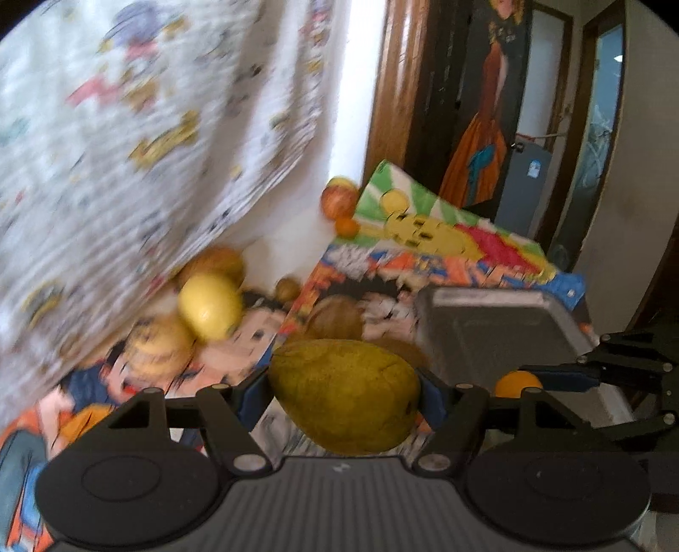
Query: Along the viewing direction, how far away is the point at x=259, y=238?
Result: Approx. 424 mm.
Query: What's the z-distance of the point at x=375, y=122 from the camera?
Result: Approx. 520 mm.
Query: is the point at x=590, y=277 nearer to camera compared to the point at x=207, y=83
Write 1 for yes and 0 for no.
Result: 0
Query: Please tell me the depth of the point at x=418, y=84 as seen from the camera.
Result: Approx. 467 mm.
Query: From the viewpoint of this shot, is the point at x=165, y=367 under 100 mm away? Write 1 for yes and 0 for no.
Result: 0
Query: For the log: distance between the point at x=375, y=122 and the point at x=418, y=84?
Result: Approx. 113 mm.
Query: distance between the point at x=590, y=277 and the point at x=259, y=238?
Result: Approx. 1522 mm.
